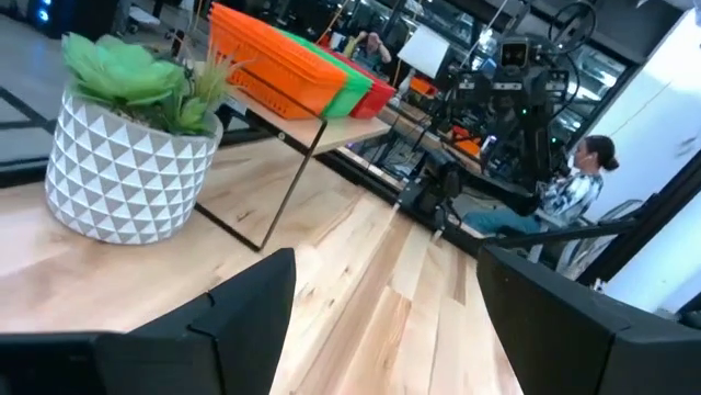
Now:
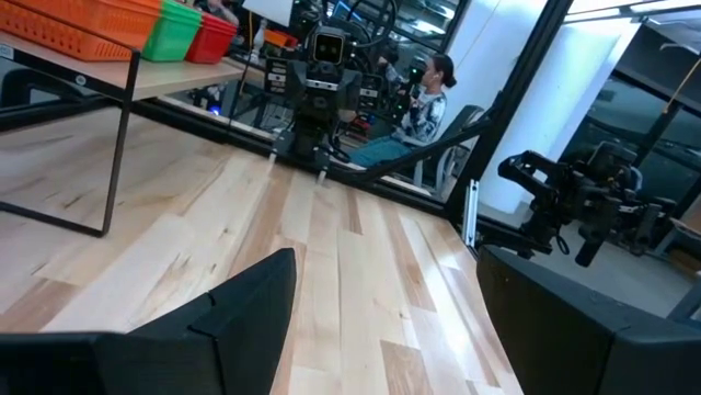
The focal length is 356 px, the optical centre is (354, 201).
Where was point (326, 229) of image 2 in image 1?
[432, 291]
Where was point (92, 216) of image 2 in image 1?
[254, 232]
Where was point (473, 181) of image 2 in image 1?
[600, 281]
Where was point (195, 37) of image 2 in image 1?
[361, 99]
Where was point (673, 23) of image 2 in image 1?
out of view
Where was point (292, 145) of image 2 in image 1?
[417, 199]
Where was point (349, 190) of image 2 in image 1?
[461, 255]
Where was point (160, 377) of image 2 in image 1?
on the gripper
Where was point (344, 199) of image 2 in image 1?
[454, 263]
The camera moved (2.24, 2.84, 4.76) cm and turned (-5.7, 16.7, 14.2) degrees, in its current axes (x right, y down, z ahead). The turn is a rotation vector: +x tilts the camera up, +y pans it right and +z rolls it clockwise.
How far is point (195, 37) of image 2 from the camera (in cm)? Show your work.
Same point in image 1: (361, 99)
Lens distortion: small
With the camera's turn undone = (361, 99) rotated by (5.7, -16.7, -14.2) degrees = (221, 68)
Disparity in y = 68 − 37 = 31 px
Pixels from centre = 68 − 201 = -133 px
Depth = (focal length × move down − pixels from centre × move ahead) / disparity = (356 × 2.84 − (-133) × 4.76) / 31 = (1011.04 − (-633.08)) / 31 = 1644.12 / 31 = 53.0 cm
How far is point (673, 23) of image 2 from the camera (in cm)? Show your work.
Same point in image 1: out of view, so can't triangulate
Depth by eye ≈ 392.4 cm
